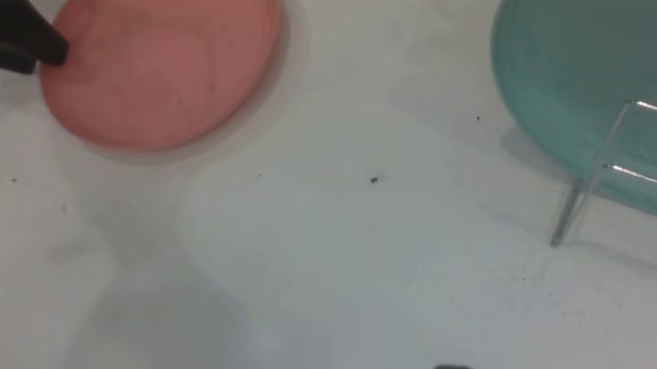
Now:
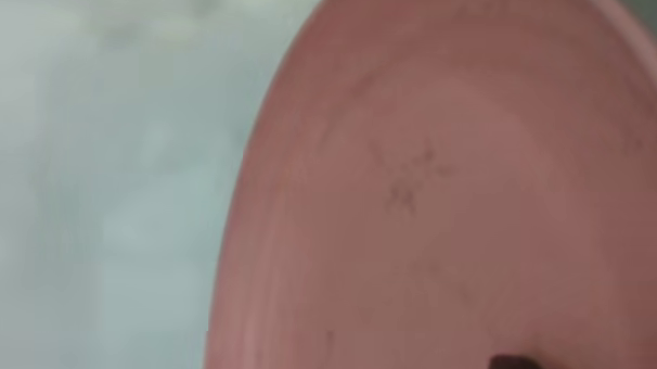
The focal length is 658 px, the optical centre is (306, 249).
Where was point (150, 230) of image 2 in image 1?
[254, 237]
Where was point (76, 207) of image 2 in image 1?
[187, 242]
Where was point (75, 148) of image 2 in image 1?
[165, 199]
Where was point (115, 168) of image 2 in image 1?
[205, 202]
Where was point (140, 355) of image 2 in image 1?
[290, 328]
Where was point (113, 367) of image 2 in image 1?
[273, 344]
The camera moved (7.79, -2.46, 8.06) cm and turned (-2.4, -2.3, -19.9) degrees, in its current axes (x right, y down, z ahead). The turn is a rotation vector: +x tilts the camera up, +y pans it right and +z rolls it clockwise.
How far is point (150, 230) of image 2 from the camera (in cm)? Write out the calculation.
In image 1: (254, 237)
Lens distortion: small
With the camera's turn undone = (254, 237) rotated by (2.4, 2.3, 19.9) degrees = (292, 198)
Shift in x = 292 - 150 = 142 px
Pixels from centre = 292 - 306 = -14 px
Depth = (focal length × move right - pixels from centre × move ahead) / shift = (658 × 7.79 - (-14) × 8.06) / 142 = (5125.82 - (-112.84)) / 142 = 5238.66 / 142 = 36.9 cm
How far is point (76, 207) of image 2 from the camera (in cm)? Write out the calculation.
In image 1: (187, 242)
Lens distortion: small
With the camera's turn undone = (187, 242) rotated by (2.4, 2.3, 19.9) degrees = (227, 180)
Shift in x = 227 - 76 = 151 px
Pixels from centre = 227 - 306 = -79 px
Depth = (focal length × move right - pixels from centre × move ahead) / shift = (658 × 7.79 - (-79) × 8.06) / 151 = (5125.82 - (-636.74)) / 151 = 5762.56 / 151 = 38.2 cm
